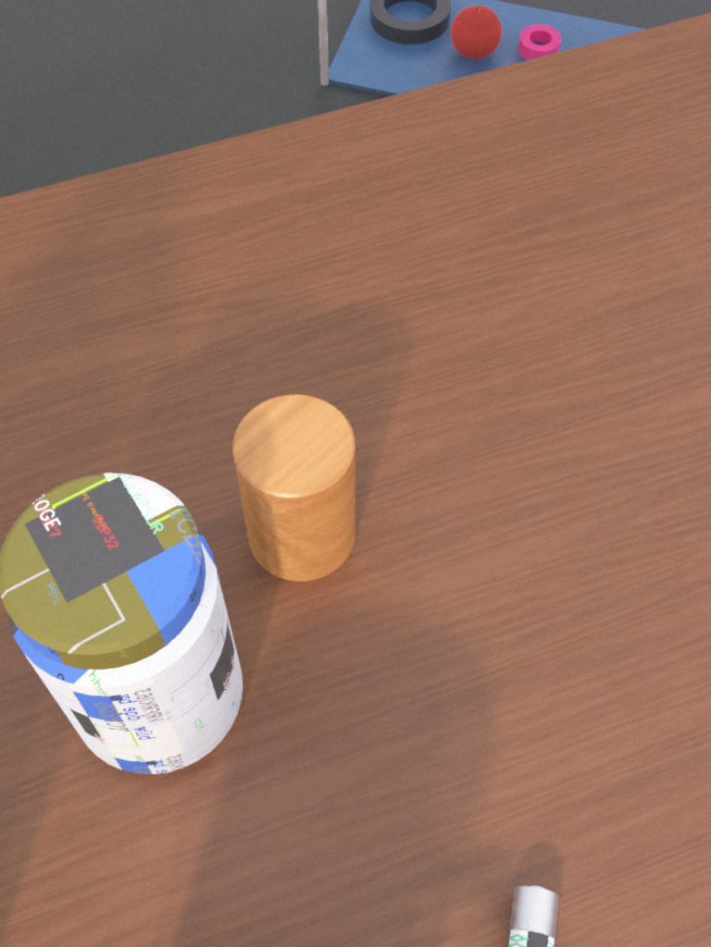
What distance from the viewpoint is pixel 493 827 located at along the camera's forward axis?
0.377 metres

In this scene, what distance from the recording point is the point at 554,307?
49.0 cm

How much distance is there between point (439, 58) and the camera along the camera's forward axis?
1.579m

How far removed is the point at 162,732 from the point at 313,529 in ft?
0.282

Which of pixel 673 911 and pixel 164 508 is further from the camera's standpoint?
pixel 673 911

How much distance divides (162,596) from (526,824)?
6.23 inches

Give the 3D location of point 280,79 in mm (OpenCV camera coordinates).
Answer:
(-104, -549, 1567)

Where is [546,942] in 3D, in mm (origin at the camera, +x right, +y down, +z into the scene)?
(59, 144, 346)

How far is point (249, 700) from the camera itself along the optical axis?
39.9 cm

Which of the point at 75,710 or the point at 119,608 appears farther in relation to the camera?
the point at 75,710

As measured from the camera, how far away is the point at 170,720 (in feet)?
1.122

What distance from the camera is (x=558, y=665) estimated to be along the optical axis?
406mm

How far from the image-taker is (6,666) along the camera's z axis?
406 mm

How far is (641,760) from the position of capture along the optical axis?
0.388 metres

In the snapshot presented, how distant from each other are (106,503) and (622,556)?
0.207m

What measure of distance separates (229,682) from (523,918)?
0.387 ft

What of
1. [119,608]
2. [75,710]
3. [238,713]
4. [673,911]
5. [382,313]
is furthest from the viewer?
[382,313]
